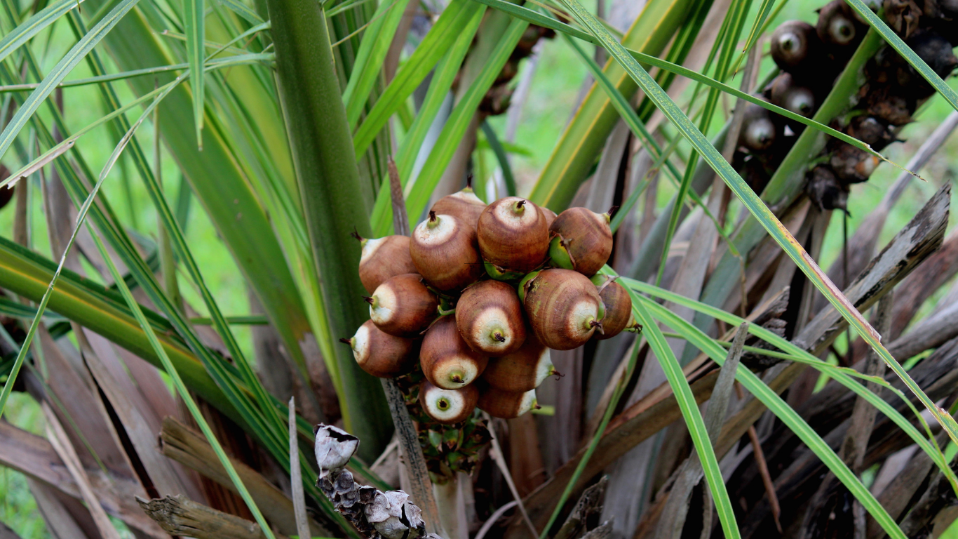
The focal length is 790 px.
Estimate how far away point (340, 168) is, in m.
0.521
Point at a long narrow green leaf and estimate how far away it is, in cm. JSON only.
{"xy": [690, 419], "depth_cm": 44.4}
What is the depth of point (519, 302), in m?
0.432
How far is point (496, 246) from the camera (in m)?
0.413
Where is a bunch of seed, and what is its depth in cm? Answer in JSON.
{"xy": [487, 300], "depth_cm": 41.4}
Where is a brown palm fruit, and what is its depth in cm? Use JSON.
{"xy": [562, 308], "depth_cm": 40.2}
